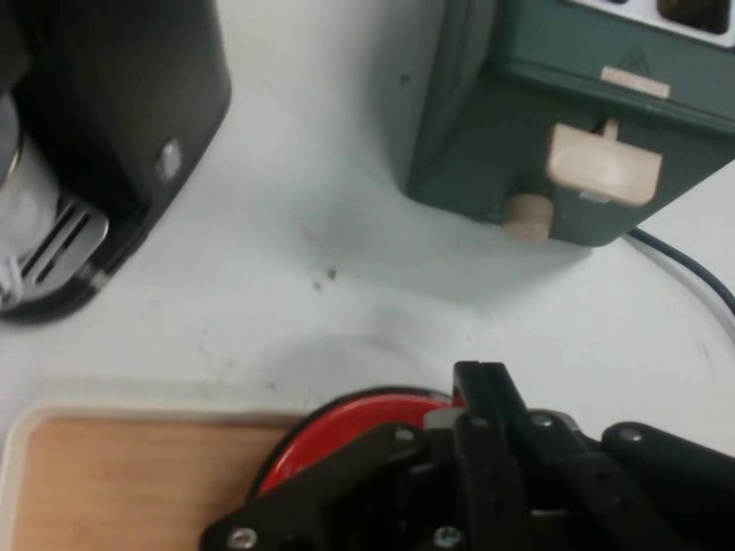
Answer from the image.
depth reading for the coffee machine = 12.1in
pixel of the tray = [128, 478]
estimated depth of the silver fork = Not visible
the point at [163, 491] camera range = 15.0in
the red bowl depth (from camera) = 13.9in
toaster (x, y) = [575, 103]
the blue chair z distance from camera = Not visible
